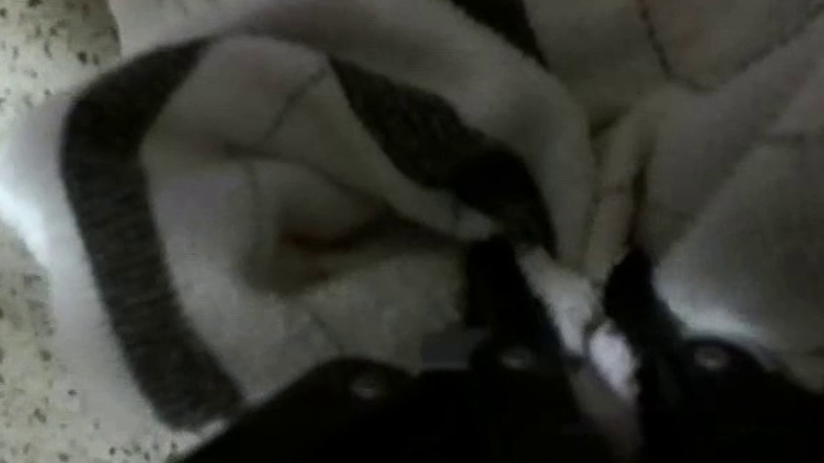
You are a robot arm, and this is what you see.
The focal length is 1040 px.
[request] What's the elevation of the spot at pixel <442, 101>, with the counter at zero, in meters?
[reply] around 0.019 meters
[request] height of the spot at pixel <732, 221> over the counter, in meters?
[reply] around 0.024 meters
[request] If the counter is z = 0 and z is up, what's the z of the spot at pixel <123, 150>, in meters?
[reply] around 0.044 meters
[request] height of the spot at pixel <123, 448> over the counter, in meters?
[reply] around 0.000 meters
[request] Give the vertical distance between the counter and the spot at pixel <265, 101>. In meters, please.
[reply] around 0.031 meters
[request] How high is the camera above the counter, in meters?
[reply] around 0.165 meters
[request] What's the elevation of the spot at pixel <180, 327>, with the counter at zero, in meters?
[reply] around 0.051 meters
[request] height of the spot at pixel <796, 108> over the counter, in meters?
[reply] around 0.020 meters
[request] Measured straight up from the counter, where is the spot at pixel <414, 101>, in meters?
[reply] around 0.021 meters
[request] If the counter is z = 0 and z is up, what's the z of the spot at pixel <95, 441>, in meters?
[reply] around 0.000 meters
